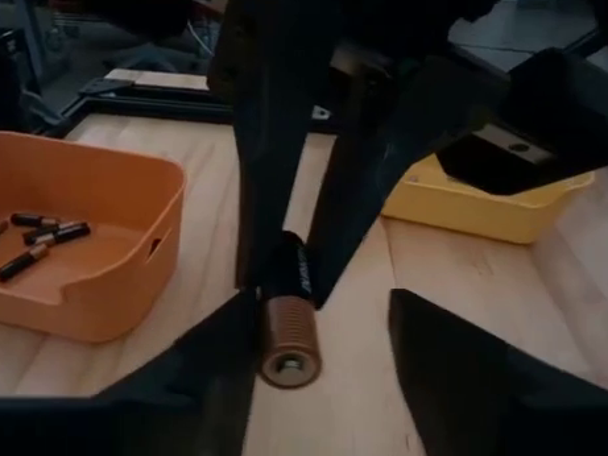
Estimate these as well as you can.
(1) How far from the camera would you say point x=380, y=240 is?
Solution: Around 41.3 centimetres
(2) Compute the depth of point x=276, y=287 in camera coordinates.
Solution: Around 10.2 centimetres
(3) Is point x=471, y=190 farther from the camera than point x=147, y=67, or is it the other way around?
Solution: Point x=147, y=67
(4) How far does point x=17, y=264 lie from the point of view of this shot?
Solution: Around 32.7 centimetres
